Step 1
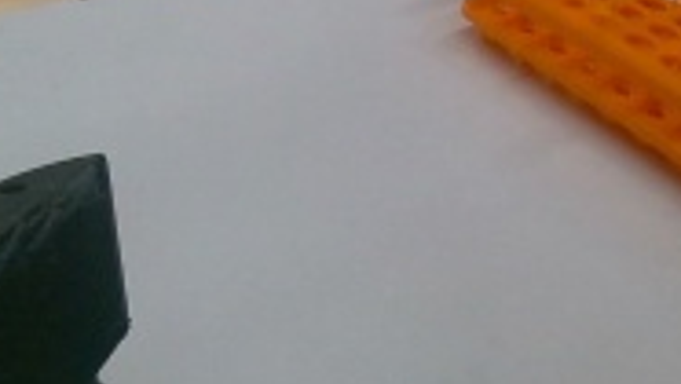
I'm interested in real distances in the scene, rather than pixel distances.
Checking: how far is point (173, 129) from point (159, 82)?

Approximately 1.5in.

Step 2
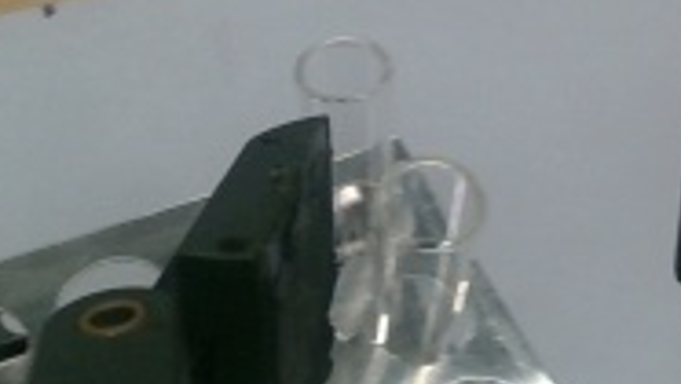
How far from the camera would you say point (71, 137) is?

Its depth is about 10.2in.

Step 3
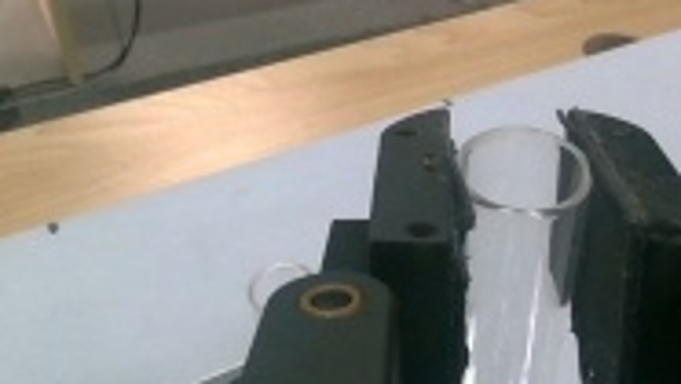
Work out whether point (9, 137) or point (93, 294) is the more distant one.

Farther: point (9, 137)

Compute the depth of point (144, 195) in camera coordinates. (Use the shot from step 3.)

It's roughly 14.3in from the lens.

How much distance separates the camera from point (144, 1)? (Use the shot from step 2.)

Depth: 11.8in.

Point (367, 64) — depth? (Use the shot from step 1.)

That's 16.6in.

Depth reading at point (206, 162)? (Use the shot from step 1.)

The camera is 13.7in from point (206, 162).

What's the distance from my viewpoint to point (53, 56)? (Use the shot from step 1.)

It's roughly 15.4in from the lens.

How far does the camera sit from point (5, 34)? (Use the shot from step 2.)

11.2in from the camera.

